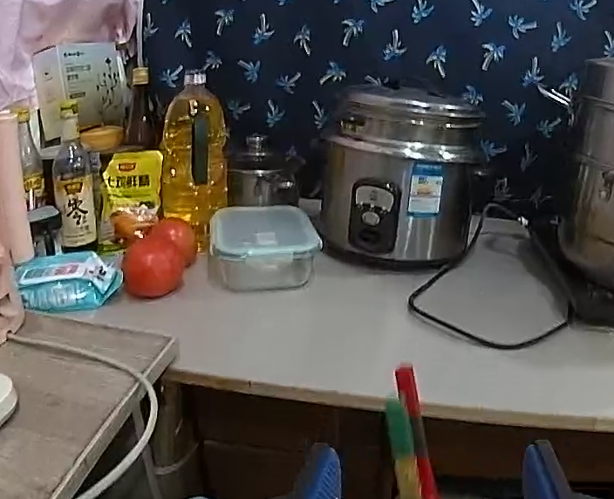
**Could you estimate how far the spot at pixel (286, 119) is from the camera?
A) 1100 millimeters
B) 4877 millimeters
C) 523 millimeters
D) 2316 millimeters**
A

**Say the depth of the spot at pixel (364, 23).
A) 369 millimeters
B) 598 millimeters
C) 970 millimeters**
C

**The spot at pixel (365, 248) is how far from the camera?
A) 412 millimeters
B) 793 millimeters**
B

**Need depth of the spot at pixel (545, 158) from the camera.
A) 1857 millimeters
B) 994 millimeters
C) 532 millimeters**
B

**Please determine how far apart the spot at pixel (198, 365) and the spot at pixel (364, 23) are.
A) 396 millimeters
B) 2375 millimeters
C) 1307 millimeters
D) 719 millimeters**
D

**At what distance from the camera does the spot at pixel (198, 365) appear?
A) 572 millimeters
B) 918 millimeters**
A

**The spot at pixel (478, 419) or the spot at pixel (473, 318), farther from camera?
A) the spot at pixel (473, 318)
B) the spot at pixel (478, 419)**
A

